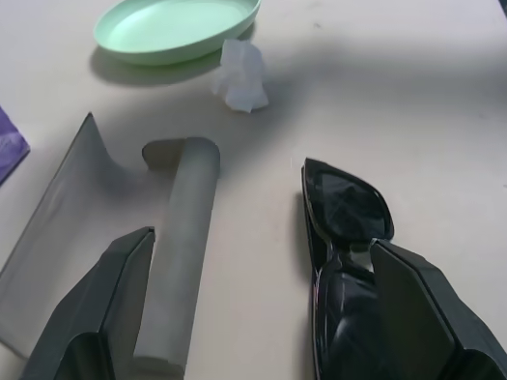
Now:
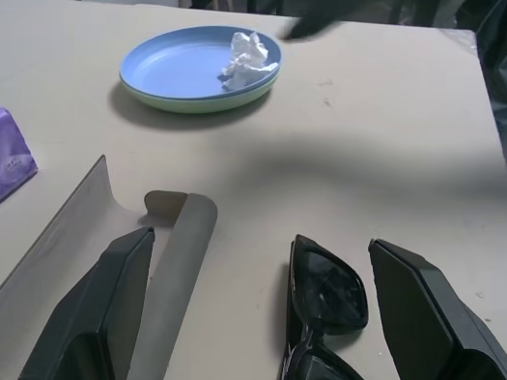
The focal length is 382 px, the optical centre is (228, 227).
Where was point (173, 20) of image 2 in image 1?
out of view
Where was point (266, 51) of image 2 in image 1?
out of view
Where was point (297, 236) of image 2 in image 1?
[307, 160]
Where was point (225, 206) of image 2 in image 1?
[227, 147]
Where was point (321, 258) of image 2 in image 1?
[335, 179]
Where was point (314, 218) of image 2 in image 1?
[321, 141]
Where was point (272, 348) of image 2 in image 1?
[299, 276]
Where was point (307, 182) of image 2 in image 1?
[308, 107]
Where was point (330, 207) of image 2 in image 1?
[337, 128]
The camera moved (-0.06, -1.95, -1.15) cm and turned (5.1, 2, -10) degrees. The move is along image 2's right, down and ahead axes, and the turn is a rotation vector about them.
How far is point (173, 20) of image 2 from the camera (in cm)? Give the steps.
Match in image 1: out of view, so can't triangulate
Depth: about 65.8 cm
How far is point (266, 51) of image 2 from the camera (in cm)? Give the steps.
Match in image 1: out of view, so can't triangulate
Depth: about 47.5 cm
